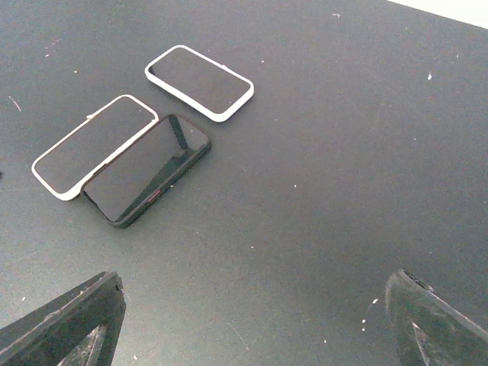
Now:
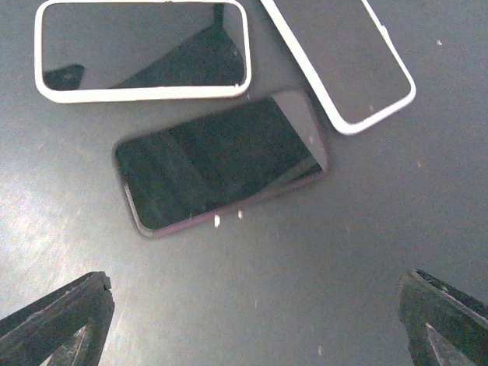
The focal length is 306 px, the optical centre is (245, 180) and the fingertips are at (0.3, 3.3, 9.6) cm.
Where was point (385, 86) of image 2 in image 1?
[234, 89]
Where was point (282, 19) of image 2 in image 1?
[163, 82]
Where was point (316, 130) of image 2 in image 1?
[193, 126]
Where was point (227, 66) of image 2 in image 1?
[140, 118]
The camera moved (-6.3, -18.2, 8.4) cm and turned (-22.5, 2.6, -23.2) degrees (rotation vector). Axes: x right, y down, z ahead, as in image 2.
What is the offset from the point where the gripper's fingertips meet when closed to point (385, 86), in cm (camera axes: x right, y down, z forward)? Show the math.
Same point in image 1: (234, 89)
Lens distortion: small
Without the rotation = (234, 89) rotated by (22.5, -2.6, 23.2) degrees = (290, -63)
Parallax in y = -63 - 86 = -149 px
Pixels from centre = -63 - 180 = -243 px
Depth = (focal length × move down - pixels from centre × move ahead) / parallax = (306 × (-18.2) - (-243) × 8.4) / (-149) = (-5569.2 - (-2041.2)) / (-149) = -3528 / (-149) = 23.7 cm
Right of the camera = (x - centre x) × depth / focal length = (385 - 245) × 23.7 / 306 = 10.8 cm
Down from the camera = (y - centre y) × depth / focal length = (86 - 180) × 23.7 / 306 = -7.3 cm
Offset = (right, down, depth) - fingertips = (10.8, -7.3, 23.7) - (0.3, 3.3, 9.6) = (10.5, -10.6, 14.1) cm
Between the fingers? no
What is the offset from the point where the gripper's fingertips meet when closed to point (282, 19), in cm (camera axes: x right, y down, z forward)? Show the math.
Same point in image 1: (163, 82)
Lens distortion: small
Without the rotation = (163, 82) rotated by (22.5, -2.6, 23.2) degrees = (211, -117)
Parallax in y = -117 - 19 = -136 px
Pixels from centre = -117 - 180 = -297 px
Depth = (focal length × move down - pixels from centre × move ahead) / parallax = (306 × (-18.2) - (-297) × 8.4) / (-136) = (-5569.2 - (-2494.8)) / (-136) = -3074.4 / (-136) = 22.6 cm
Right of the camera = (x - centre x) × depth / focal length = (282 - 245) × 22.6 / 306 = 2.7 cm
Down from the camera = (y - centre y) × depth / focal length = (19 - 180) × 22.6 / 306 = -11.9 cm
Offset = (right, down, depth) - fingertips = (2.7, -11.9, 22.6) - (0.3, 3.3, 9.6) = (2.4, -15.2, 13.0) cm
Between the fingers? no
